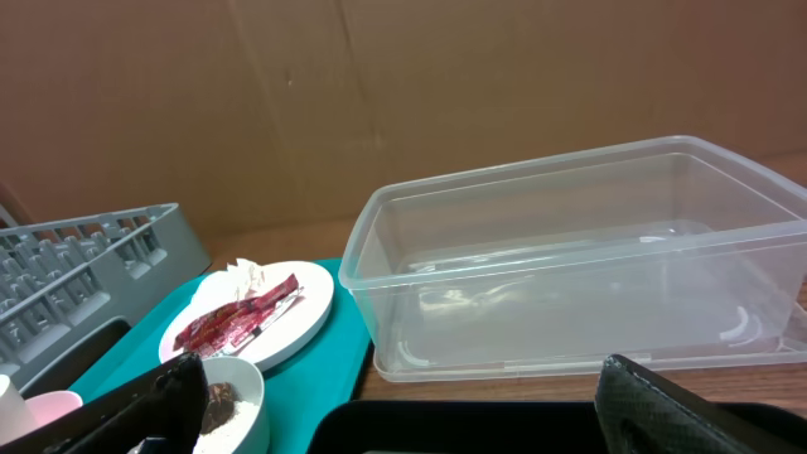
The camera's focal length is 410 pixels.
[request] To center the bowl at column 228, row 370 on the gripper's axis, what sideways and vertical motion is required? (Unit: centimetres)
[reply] To line the gripper up with the bowl at column 228, row 370 in its own frame, it should move 14.1 centimetres to the left and 17.4 centimetres down.
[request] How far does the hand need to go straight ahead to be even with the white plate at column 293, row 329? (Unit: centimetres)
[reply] Approx. 25.4 centimetres.
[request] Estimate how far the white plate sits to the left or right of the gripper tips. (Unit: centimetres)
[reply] 10.8 centimetres to the left, approximately.
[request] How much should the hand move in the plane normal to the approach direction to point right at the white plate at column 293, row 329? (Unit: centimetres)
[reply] The gripper should go 10.8 centimetres to the left and 19.2 centimetres down.
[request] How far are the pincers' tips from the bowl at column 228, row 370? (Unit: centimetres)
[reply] 28.8 centimetres away.
